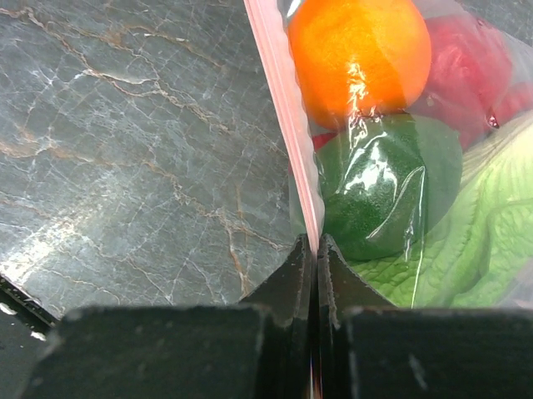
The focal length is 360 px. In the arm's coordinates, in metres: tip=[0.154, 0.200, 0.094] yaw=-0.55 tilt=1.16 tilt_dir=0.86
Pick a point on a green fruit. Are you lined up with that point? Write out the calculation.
Green fruit: pixel (388, 164)
Spot straight below the gripper: (269, 258)
Offset right in the image: about 0.032 m
Offset up in the image: about 0.035 m
Image right, in the arm's axes = (cos(yaw), sin(yaw)) = (cos(-0.55), sin(-0.55)) = (0.853, -0.523)
Image up, in the arm's axes = (-sin(yaw), cos(yaw)) = (0.523, 0.853)
Move = offset right * image right + offset up * image up = 0.032 * (0.853, -0.523) + 0.035 * (0.523, 0.853) = (0.046, 0.013) m
Target = tip + move = (0.154, 0.200) + (0.046, 0.013) = (0.200, 0.213) m
Length of the move = sqrt(0.046^2 + 0.013^2) = 0.048 m
Lined up (within 0.02 m)? 0.048 >= 0.02, so no
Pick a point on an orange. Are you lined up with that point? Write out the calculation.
Orange: pixel (359, 39)
Spot straight below the gripper: (269, 258)
Offset right in the image: about 0.017 m
Offset up in the image: about 0.093 m
Image right, in the arm's axes = (cos(yaw), sin(yaw)) = (cos(-0.55), sin(-0.55)) = (0.853, -0.523)
Image up, in the arm's axes = (-sin(yaw), cos(yaw)) = (0.523, 0.853)
Move = offset right * image right + offset up * image up = 0.017 * (0.853, -0.523) + 0.093 * (0.523, 0.853) = (0.063, 0.070) m
Target = tip + move = (0.154, 0.200) + (0.063, 0.070) = (0.217, 0.270) m
Length of the move = sqrt(0.063^2 + 0.070^2) = 0.094 m
Lined up (within 0.02 m)? 0.094 >= 0.02, so no
